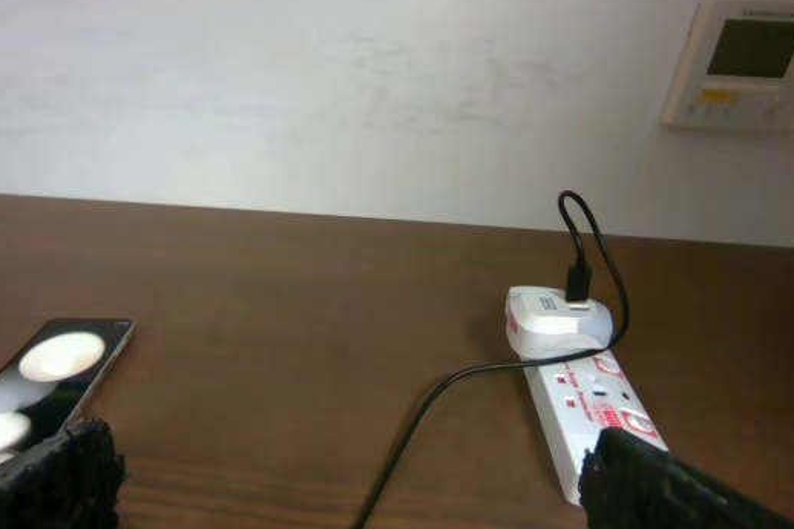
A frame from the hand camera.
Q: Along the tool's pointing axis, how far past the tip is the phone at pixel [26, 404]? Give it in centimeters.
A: 17.9 centimetres
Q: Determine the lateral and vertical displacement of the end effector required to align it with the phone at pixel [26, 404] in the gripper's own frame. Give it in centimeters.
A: 21.5 centimetres left, 14.2 centimetres down
